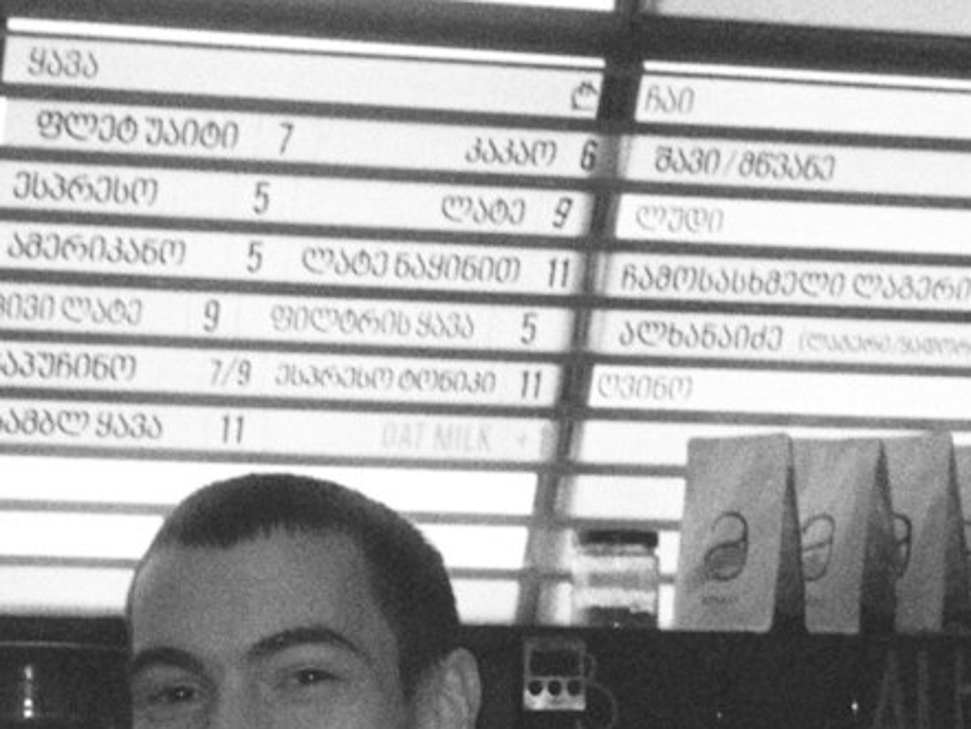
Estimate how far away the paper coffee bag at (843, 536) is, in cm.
434.8
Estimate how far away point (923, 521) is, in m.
4.395
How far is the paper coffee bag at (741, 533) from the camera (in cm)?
431.6
